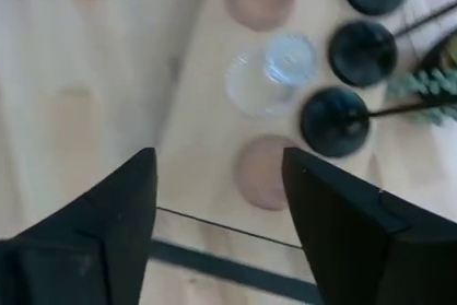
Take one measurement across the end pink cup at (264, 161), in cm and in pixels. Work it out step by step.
Physical size ≈ 6.6 cm
Edge pixels: (256, 206), (270, 135)
Size in the image = √((270 - 256)² + (206 - 135)²) = 72 px
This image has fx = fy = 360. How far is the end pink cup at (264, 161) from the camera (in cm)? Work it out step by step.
Depth = focal length × physical size / size in the image = 360 × 6.6 / 72 = 33.0 cm
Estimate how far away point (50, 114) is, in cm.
36.5
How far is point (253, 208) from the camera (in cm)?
32.5
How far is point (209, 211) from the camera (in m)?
0.321
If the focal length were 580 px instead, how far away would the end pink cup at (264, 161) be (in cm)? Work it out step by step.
Depth = focal length × physical size / size in the image = 580 × 6.6 / 72 = 53.2 cm
